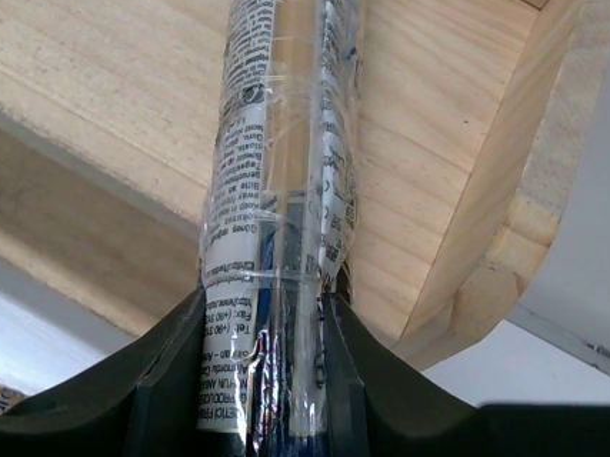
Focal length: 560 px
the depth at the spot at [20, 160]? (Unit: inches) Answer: About 15.9 inches.
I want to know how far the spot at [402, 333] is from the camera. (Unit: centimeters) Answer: Maybe 18.3 centimeters.
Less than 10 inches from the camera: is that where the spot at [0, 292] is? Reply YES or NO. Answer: NO.
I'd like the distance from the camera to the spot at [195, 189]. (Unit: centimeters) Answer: Close to 18.9 centimeters.
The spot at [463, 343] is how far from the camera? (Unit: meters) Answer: Looks like 0.165 meters.
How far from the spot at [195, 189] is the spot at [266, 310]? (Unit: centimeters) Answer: I get 8.1 centimeters.
